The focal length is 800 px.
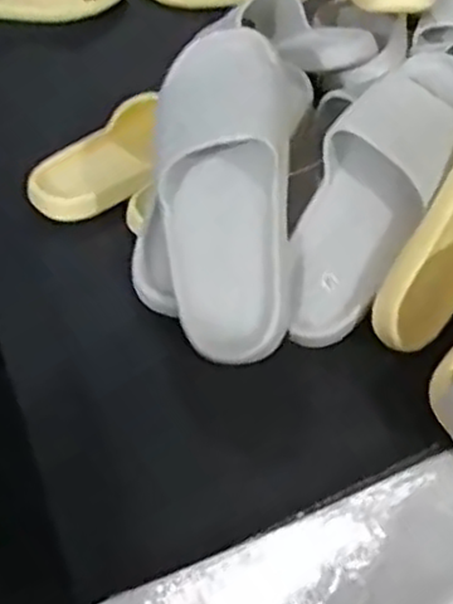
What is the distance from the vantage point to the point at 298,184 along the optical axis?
649 mm

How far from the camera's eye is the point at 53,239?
2.431 feet

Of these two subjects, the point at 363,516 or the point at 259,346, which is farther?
the point at 259,346

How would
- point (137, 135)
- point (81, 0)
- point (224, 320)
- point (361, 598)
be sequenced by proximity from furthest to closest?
point (81, 0) → point (137, 135) → point (224, 320) → point (361, 598)

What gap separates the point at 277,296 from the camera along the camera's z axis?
0.630 meters

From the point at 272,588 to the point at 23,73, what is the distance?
0.782 metres

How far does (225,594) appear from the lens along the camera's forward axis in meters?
0.481

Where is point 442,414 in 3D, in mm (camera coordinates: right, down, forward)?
(152, 79, 559)

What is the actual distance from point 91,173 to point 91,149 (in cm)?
4.1

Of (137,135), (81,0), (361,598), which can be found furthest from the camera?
(81,0)

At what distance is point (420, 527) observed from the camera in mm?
508

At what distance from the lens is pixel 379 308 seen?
61.8 centimetres

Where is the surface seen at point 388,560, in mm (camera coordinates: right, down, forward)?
(100, 158, 497)

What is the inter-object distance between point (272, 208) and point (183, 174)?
0.081 meters

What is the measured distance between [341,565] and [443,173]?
1.027 feet

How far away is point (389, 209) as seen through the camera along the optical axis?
640mm

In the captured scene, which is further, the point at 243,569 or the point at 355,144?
the point at 355,144

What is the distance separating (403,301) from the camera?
0.613m

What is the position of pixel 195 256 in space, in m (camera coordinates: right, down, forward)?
(-0.024, -0.037, 0.639)

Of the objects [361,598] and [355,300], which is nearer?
[361,598]

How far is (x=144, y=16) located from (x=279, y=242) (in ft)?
1.788

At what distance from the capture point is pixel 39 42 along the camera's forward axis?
1025mm

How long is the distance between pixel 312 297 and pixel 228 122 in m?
0.158
